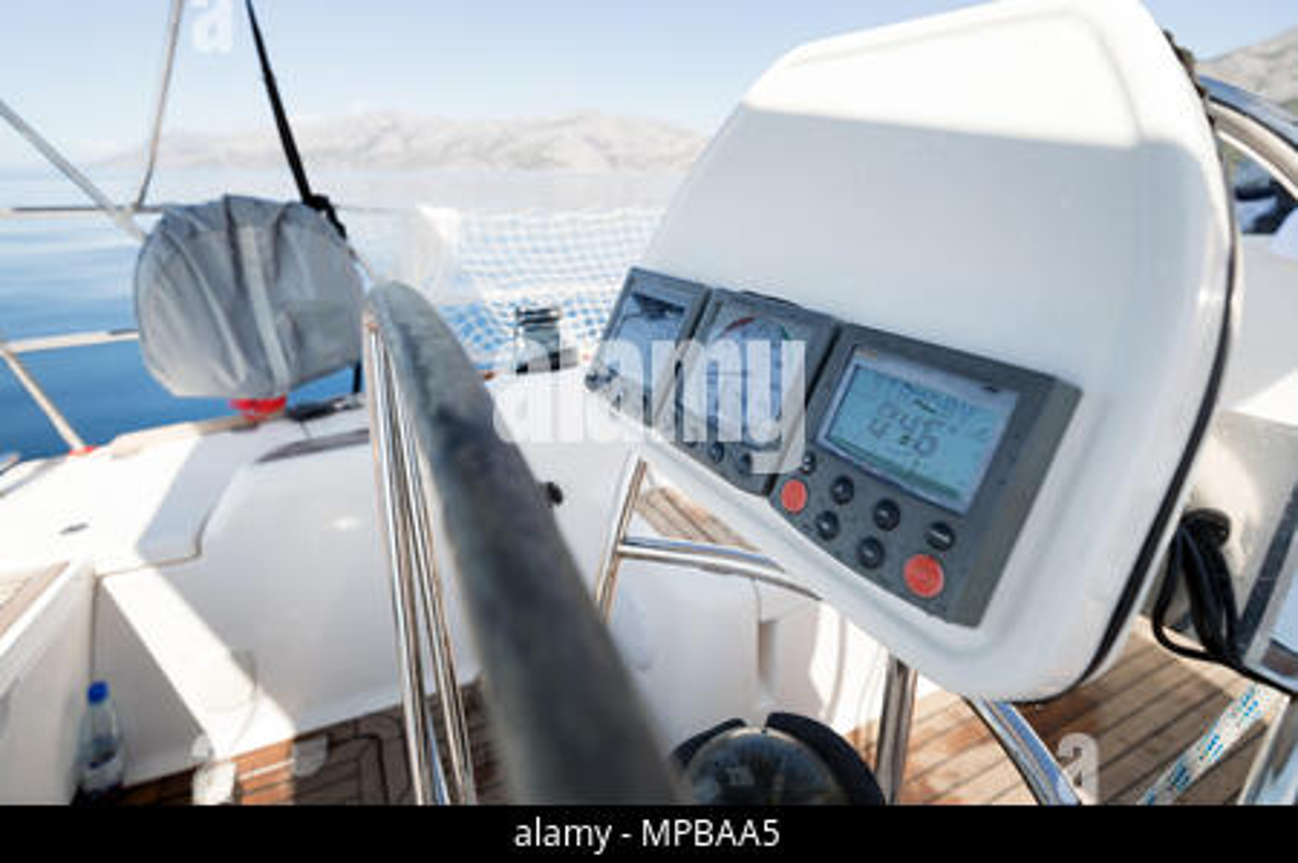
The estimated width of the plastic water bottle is 0.08m.
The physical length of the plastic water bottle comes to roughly 0.21m.
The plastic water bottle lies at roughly 1.37m from the camera.
